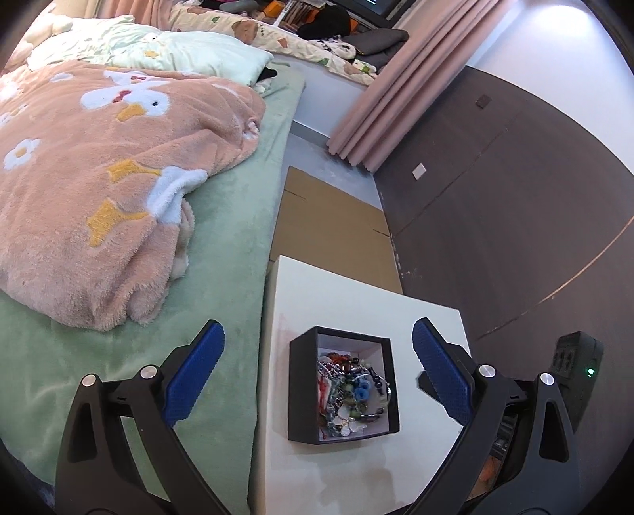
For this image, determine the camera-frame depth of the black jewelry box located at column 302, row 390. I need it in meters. 0.209 meters.
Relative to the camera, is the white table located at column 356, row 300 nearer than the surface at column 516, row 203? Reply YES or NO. YES.
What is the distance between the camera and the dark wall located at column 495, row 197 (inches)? 32.2 inches.
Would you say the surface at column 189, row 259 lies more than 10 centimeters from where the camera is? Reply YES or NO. YES.
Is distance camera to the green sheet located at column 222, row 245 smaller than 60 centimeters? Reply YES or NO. YES.
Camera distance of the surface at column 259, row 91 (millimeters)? 645 millimeters.
